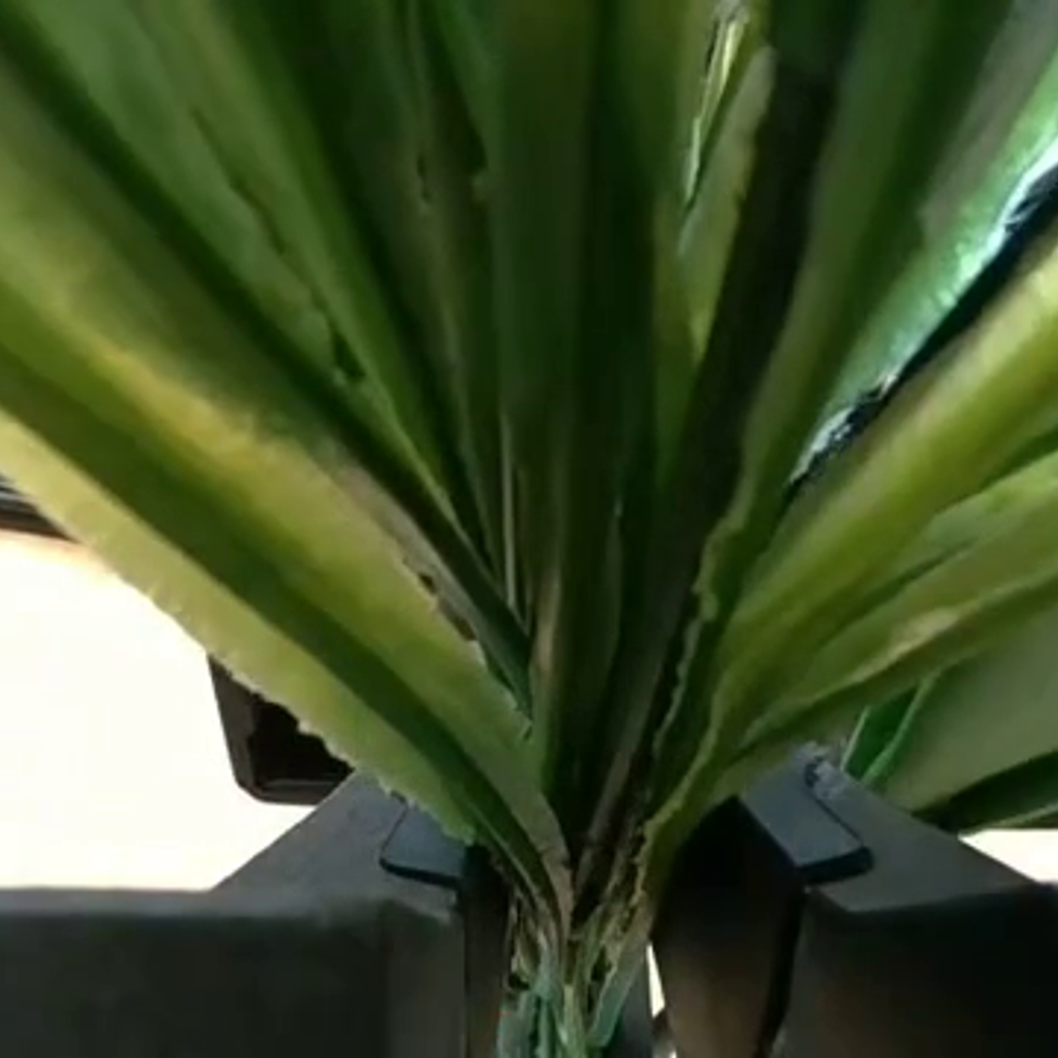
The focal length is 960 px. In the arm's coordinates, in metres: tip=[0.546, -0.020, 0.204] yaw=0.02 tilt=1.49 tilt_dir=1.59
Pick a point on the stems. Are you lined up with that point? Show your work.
Stems: pixel (568, 971)
Going straight down, the gripper lands: below the picture
Gap right in the picture ≈ -0.002 m
Gap up in the picture ≈ -0.034 m (as if seen from straight overhead; perspective puts the point's pixel above the landing spot)
Picture right, in the arm's axes = (cos(yaw), sin(yaw)) = (cos(0.02), sin(0.02)) = (1.000, 0.020)
Picture up, in the arm's axes = (-sin(yaw), cos(yaw)) = (-0.020, 1.000)
Move = gap right × picture right + gap up × picture up = -0.002 × (1.000, 0.020) + (-0.034) × (-0.020, 1.000) = (-0.001, -0.034) m
Target = tip + move = (0.546, -0.020) + (-0.001, -0.034) = (0.545, -0.054) m
Distance to move = √((-0.001)² + (-0.034)²) = 0.034 m
Lined up (within 0.02 m)? 0.034 ≥ 0.02, so no
